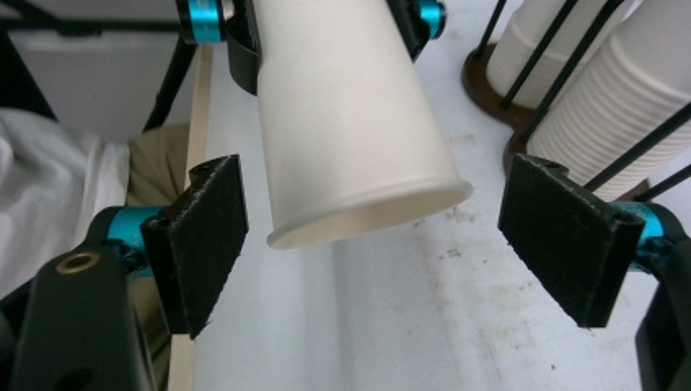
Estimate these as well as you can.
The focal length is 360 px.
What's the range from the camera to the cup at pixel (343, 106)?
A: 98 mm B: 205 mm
A
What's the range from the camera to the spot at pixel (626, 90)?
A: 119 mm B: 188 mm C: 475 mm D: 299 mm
B
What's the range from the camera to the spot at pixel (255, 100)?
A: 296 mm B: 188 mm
A
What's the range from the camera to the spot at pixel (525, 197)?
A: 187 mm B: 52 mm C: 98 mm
C
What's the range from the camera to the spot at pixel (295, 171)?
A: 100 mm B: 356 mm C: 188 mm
A
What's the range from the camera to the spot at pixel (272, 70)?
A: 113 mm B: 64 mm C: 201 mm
A
